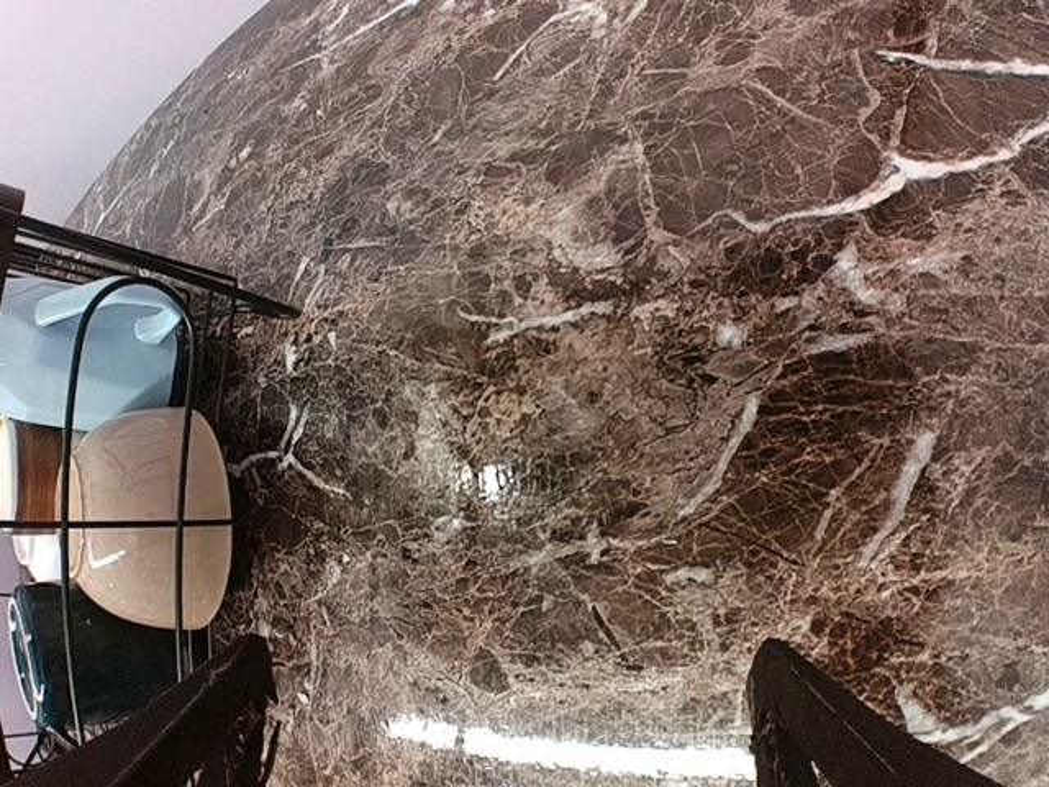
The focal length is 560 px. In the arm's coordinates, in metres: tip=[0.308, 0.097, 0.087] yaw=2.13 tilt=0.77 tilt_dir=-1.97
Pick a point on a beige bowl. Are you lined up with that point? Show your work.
Beige bowl: at (125, 463)
Where the gripper would land if lowered vertically: (639, 599)
Gap right in the picture ≈ -0.196 m
Gap up in the picture ≈ 0.040 m
Picture right, in the arm's axes = (cos(yaw), sin(yaw)) = (cos(2.13), sin(2.13)) = (-0.531, 0.848)
Picture up, in the arm's axes = (-sin(yaw), cos(yaw)) = (-0.848, -0.531)
Move = gap right × picture right + gap up × picture up = -0.196 × (-0.531, 0.848) + 0.040 × (-0.848, -0.531) = (0.070, -0.187) m
Goal = tip + move = (0.308, 0.097) + (0.070, -0.187) = (0.378, -0.090) m
Distance to move = √(0.070² + (-0.187)²) = 0.200 m
Lined up (within 0.02 m)? 0.200 ≥ 0.02, so no
